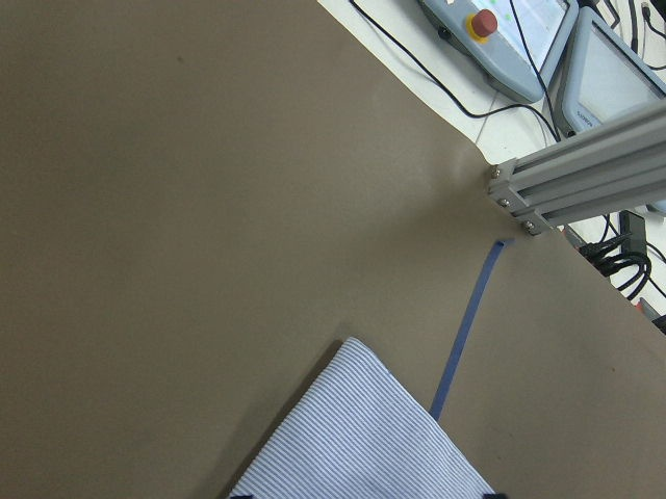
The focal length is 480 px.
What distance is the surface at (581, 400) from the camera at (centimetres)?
Looking through the camera, the surface at (581, 400) is about 43.7 cm away.
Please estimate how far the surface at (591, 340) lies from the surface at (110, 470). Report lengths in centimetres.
distance from the surface at (591, 340) to the surface at (110, 470) is roughly 41.8 cm
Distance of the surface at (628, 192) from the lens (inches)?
In camera coordinates, the surface at (628, 192) has a depth of 13.4 in.
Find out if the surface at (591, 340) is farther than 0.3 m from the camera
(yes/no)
yes
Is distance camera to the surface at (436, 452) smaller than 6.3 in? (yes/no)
no
